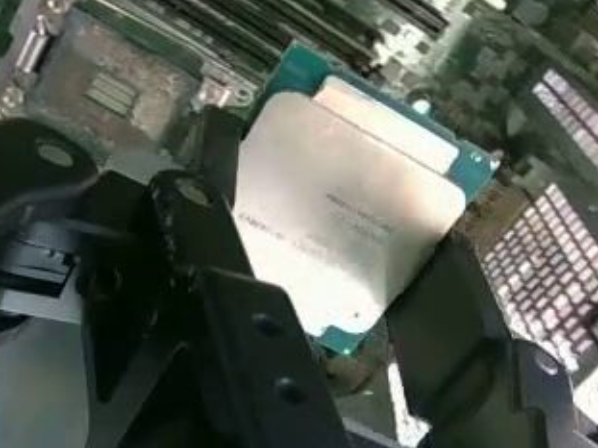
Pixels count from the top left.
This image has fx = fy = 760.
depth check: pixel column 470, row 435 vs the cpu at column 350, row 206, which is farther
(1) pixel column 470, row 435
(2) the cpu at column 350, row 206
2
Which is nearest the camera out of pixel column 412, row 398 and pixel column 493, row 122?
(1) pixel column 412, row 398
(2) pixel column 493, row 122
1
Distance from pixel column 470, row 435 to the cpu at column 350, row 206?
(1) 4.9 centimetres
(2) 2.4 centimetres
1
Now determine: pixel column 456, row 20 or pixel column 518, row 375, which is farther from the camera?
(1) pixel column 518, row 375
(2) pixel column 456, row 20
2
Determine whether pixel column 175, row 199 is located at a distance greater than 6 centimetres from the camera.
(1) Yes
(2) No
1
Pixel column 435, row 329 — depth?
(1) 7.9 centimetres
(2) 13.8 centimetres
2
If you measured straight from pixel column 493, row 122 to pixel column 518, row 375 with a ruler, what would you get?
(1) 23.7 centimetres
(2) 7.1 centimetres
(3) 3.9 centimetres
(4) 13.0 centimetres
1
